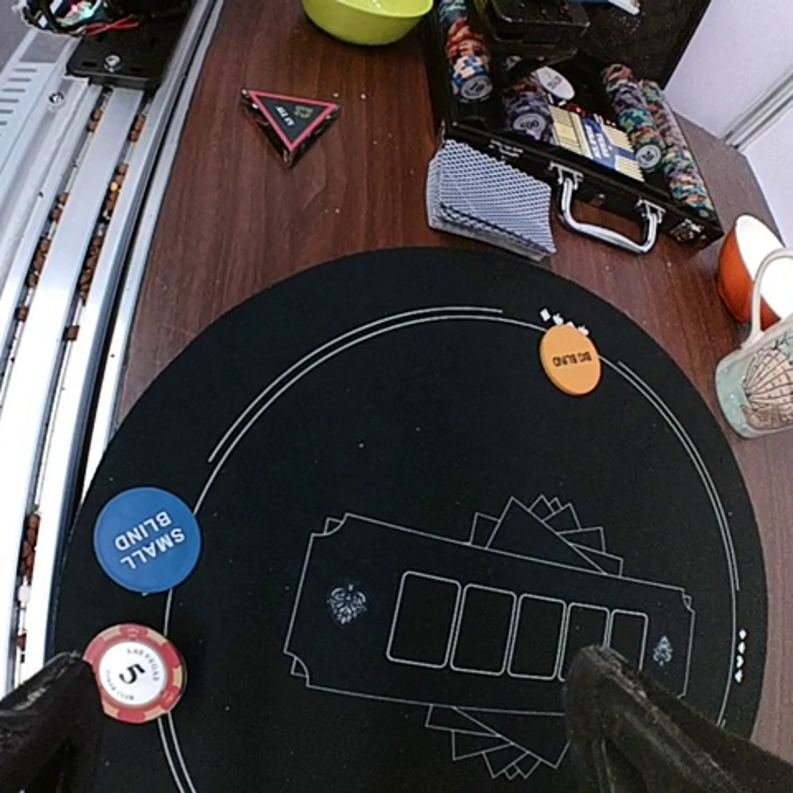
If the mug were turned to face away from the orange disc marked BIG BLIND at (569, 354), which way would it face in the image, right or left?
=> right
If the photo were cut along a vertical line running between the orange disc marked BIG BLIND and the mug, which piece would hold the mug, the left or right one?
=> right
